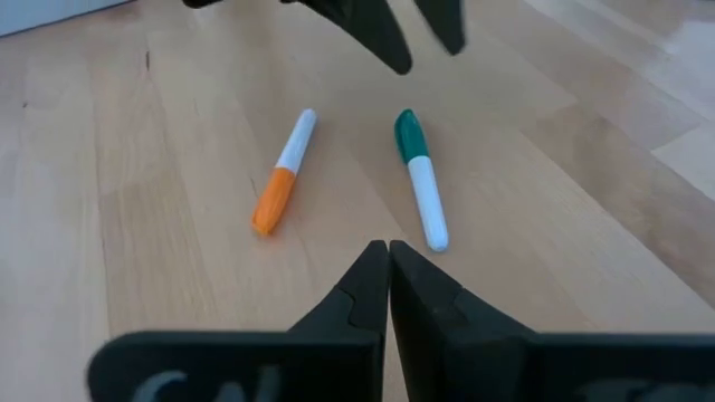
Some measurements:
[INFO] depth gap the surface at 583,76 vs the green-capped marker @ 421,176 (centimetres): 4.4
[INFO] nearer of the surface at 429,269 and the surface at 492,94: surface at 429,269
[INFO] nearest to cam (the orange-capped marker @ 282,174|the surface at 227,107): orange-capped marker @ 282,174
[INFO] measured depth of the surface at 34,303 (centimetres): 17.4
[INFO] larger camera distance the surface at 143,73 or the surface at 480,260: surface at 143,73
